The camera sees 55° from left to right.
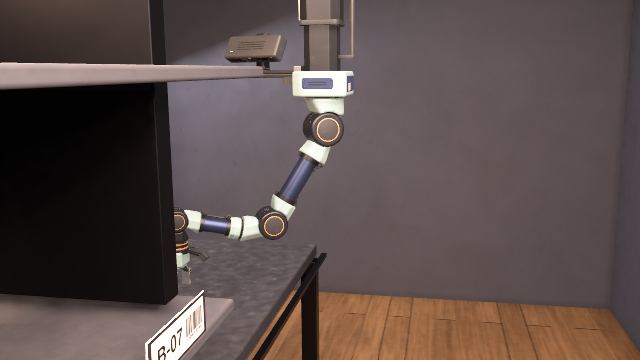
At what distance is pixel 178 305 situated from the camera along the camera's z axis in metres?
1.435

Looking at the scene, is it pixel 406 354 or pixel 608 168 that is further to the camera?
pixel 608 168

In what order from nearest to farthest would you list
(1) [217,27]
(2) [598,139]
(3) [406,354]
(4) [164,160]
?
(4) [164,160]
(3) [406,354]
(2) [598,139]
(1) [217,27]

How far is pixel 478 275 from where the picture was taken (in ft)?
13.411

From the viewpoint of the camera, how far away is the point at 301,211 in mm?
4245

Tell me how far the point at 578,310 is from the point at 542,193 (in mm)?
793

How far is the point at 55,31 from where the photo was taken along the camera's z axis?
1316 millimetres

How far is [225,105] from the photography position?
4216mm

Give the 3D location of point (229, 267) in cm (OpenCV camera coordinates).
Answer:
(-36.4, 35.2, 247.0)

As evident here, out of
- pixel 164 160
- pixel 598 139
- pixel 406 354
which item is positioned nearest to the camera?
pixel 164 160

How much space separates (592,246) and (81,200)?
135.01 inches

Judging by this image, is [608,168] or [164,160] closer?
[164,160]

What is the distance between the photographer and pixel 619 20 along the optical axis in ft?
11.998

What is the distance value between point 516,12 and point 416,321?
78.63 inches

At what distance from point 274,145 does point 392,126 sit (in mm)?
814

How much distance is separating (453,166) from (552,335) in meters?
1.183

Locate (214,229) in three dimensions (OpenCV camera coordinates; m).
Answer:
(-0.335, 0.157, 1.951)

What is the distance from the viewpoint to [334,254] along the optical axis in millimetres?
4254

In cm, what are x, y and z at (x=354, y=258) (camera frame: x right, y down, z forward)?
(23.8, 54.1, 423.2)

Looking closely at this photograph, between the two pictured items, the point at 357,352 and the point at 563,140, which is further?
the point at 563,140

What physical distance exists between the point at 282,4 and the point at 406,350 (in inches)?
90.66

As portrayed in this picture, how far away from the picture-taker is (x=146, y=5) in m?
1.267

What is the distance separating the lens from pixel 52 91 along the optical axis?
134.2 cm
